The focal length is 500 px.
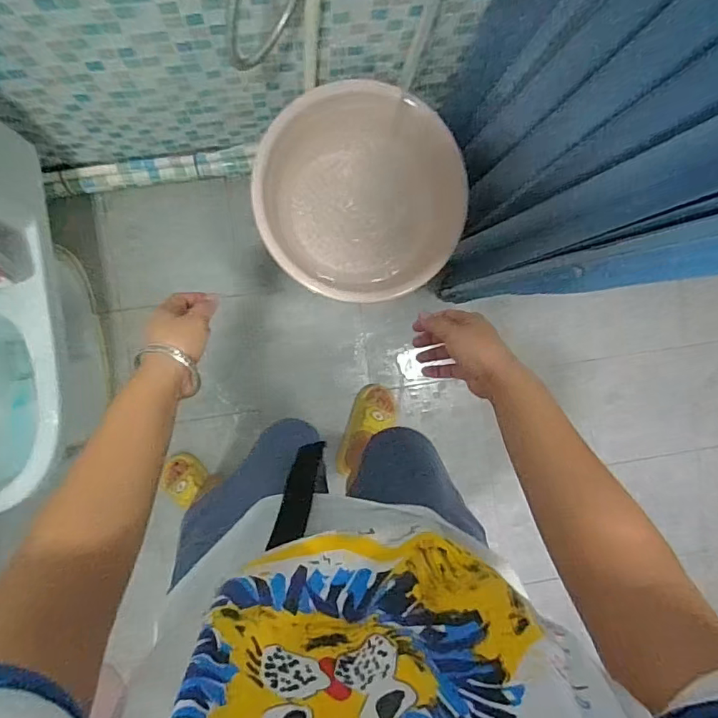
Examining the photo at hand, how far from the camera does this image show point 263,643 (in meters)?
0.265

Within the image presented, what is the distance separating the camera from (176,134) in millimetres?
1071

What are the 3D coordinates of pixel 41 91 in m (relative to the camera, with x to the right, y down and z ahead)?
(-0.552, -0.464, 0.863)

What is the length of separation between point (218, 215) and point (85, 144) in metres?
0.321

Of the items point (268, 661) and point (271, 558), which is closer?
point (268, 661)

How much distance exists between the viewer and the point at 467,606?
1.000 feet

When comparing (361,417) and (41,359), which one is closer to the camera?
(41,359)

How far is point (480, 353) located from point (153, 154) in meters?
0.989

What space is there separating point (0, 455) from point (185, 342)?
842 mm

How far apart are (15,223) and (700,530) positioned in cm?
193.5

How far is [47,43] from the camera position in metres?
0.733

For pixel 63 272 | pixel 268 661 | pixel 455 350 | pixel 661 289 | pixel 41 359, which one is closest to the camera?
pixel 268 661

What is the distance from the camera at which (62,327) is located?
0.901m

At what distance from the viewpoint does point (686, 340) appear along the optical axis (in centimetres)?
154.0

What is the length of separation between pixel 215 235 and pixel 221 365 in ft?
1.119

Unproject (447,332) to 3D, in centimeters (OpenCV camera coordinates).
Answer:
(8.9, -2.6, 50.5)

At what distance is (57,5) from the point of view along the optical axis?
26.22 inches

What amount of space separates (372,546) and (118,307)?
1.162 m

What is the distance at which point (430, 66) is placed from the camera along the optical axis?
0.967 meters

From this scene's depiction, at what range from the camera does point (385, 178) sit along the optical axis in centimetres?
103.4

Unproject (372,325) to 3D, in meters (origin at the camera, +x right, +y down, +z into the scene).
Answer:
(0.036, -0.091, 1.341)

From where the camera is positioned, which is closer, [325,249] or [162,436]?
[162,436]

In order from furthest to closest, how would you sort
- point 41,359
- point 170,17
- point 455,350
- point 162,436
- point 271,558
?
point 41,359
point 170,17
point 455,350
point 162,436
point 271,558
